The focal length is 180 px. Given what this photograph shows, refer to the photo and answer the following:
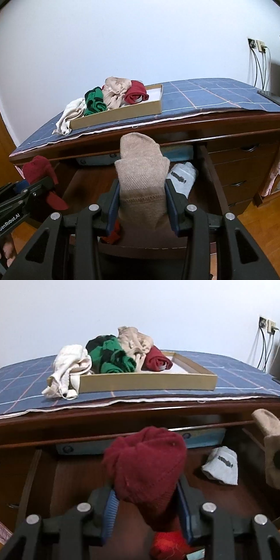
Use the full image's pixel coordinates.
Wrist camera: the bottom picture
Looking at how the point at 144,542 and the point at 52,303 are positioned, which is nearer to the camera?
the point at 144,542

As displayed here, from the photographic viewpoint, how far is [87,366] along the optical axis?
302 mm

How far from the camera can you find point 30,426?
223 mm

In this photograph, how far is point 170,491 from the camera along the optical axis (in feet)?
0.290

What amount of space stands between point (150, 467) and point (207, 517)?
0.038m

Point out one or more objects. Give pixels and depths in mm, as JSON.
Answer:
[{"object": "open drawer", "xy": [43, 464], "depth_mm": 259}, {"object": "dark wooden dresser", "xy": [123, 418], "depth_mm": 249}, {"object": "shallow cardboard tray", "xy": [149, 381], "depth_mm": 290}, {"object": "grey-white sock", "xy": [222, 465], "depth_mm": 323}, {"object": "bright red garment", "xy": [169, 547], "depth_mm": 185}]

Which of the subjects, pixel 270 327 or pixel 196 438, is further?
pixel 270 327

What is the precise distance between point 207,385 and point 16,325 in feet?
2.725

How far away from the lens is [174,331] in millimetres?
763

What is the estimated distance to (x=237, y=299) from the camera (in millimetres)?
705

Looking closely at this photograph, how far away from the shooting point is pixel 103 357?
12.24 inches

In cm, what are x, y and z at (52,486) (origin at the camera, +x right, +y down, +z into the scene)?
(-16.7, 12.2, 28.6)

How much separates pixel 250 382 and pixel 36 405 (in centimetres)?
50.0

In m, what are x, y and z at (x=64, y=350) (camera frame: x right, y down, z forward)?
(-0.142, -0.133, 0.291)

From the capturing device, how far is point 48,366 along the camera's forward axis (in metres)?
0.495

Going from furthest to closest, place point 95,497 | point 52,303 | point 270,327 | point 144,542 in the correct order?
point 270,327, point 52,303, point 144,542, point 95,497

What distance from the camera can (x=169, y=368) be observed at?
1.413 feet

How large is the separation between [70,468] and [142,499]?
11.78 inches
